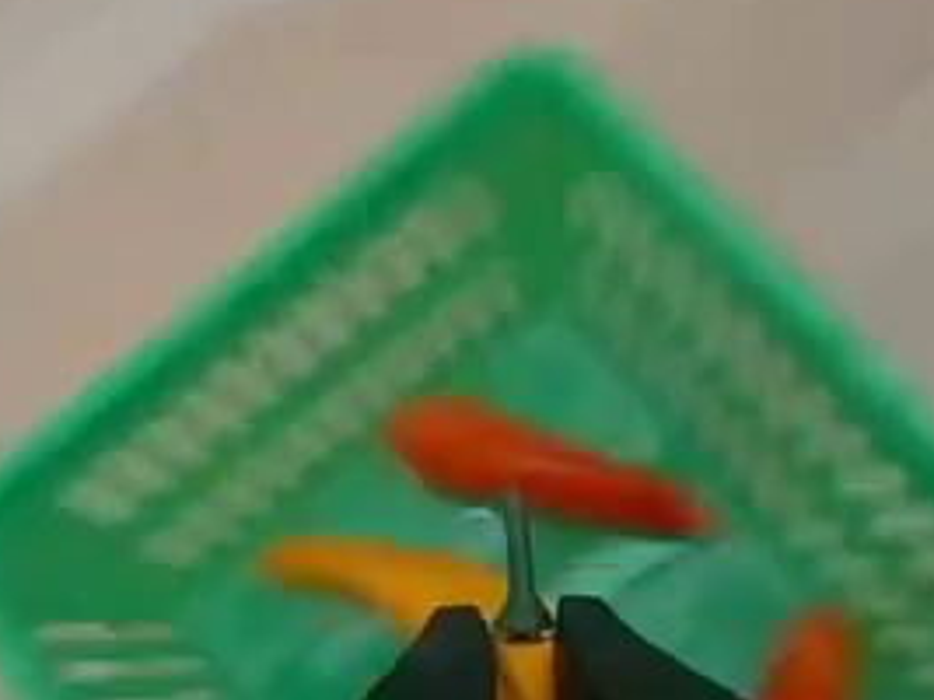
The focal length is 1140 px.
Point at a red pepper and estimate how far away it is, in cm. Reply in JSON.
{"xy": [477, 453], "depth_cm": 19.1}
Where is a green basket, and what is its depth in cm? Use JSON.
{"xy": [522, 271], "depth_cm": 19.0}
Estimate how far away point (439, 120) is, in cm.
15.6
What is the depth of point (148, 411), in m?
0.161
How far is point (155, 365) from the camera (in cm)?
15.5
